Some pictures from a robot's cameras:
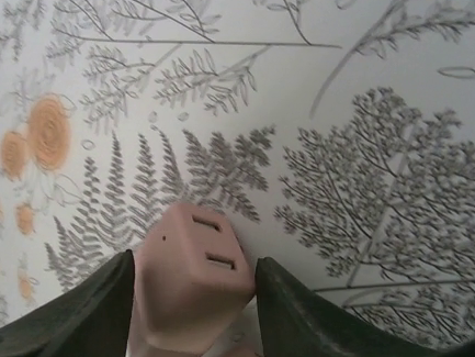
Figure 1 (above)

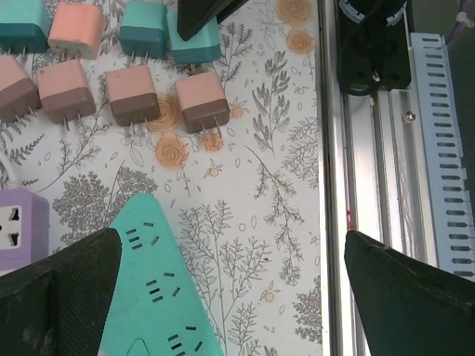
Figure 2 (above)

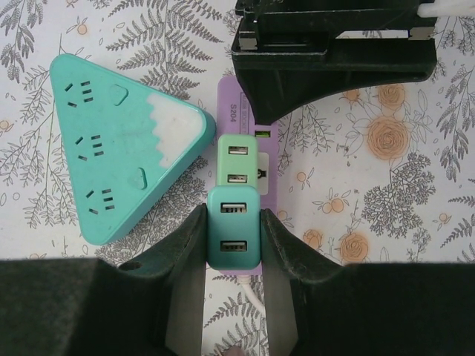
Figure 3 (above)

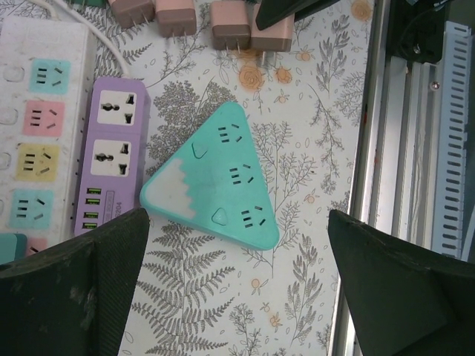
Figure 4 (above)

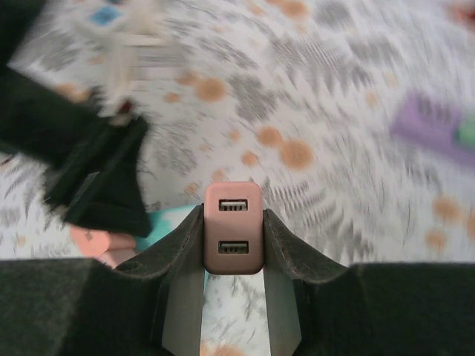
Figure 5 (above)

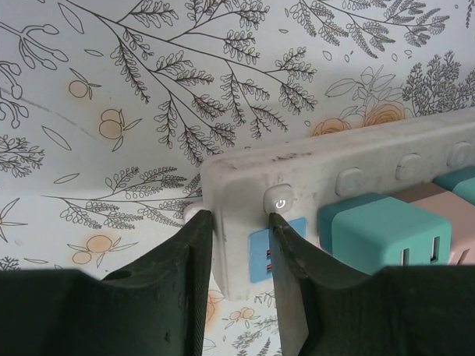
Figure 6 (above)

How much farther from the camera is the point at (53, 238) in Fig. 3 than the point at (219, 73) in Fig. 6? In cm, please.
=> 10.9 centimetres
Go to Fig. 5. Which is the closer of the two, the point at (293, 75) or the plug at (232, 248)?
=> the plug at (232, 248)
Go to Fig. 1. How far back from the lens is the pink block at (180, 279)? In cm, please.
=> 13.0 centimetres
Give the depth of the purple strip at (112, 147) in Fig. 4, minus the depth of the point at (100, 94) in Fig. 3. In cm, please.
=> 5.3 centimetres
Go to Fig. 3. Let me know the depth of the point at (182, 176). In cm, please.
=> 25.9 centimetres
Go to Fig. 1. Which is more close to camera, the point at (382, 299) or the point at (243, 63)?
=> the point at (382, 299)
